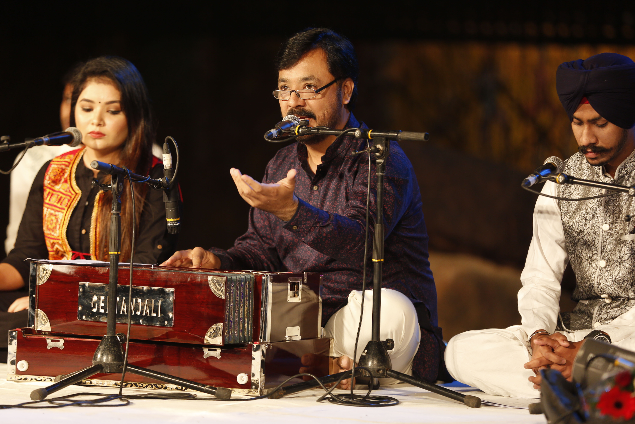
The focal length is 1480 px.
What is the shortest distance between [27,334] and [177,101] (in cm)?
1000

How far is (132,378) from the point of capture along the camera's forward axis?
5964 mm

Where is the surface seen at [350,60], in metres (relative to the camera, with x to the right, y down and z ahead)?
(0.16, -0.73, 7.21)

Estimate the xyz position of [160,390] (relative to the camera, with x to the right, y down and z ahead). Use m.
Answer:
(-0.61, 0.70, 5.81)

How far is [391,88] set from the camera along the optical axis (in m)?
19.3

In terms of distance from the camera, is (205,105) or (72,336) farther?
(205,105)

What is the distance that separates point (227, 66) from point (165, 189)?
454 inches

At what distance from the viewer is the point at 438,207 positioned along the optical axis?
54.1ft

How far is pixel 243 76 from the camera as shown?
17453 millimetres

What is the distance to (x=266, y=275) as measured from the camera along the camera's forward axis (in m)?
5.68

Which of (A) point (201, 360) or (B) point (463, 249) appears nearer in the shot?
(A) point (201, 360)

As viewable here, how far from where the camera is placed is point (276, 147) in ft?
54.8

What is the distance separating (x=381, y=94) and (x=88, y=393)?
13.8 meters

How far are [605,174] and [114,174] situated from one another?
215cm

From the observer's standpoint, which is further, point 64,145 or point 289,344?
point 64,145

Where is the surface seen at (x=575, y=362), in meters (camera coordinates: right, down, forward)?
(0.79, 0.46, 4.54)

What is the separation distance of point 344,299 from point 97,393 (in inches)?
57.7

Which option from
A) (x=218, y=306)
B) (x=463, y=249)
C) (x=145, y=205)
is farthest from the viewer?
(x=463, y=249)

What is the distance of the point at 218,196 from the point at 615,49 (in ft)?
15.6

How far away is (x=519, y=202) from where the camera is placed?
16106 mm

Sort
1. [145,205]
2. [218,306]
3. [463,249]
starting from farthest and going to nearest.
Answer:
[463,249], [145,205], [218,306]

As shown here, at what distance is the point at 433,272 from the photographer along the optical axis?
1470 centimetres

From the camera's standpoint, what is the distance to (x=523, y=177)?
16.2 metres
